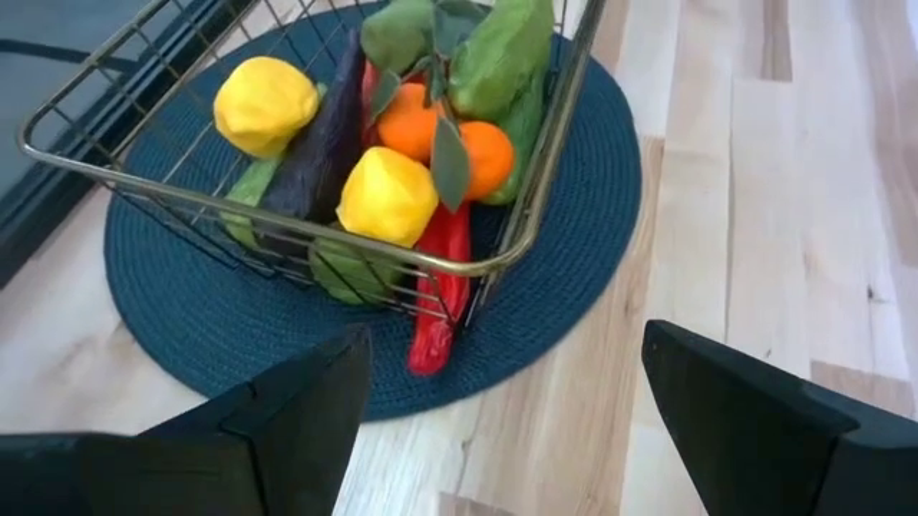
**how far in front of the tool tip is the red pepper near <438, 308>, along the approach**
Around 4.8 inches

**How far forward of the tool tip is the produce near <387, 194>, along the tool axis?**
Around 5.1 inches

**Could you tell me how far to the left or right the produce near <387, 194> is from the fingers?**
1.9 inches left

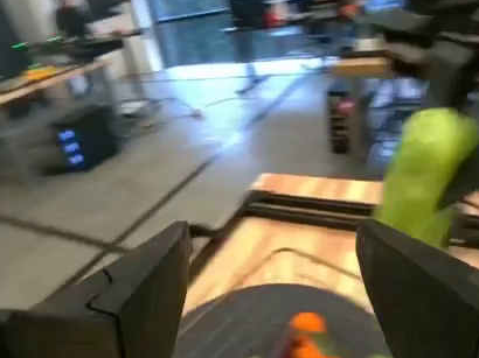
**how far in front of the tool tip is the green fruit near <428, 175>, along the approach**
Around 3.5 inches

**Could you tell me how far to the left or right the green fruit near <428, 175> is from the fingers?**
3.6 inches right

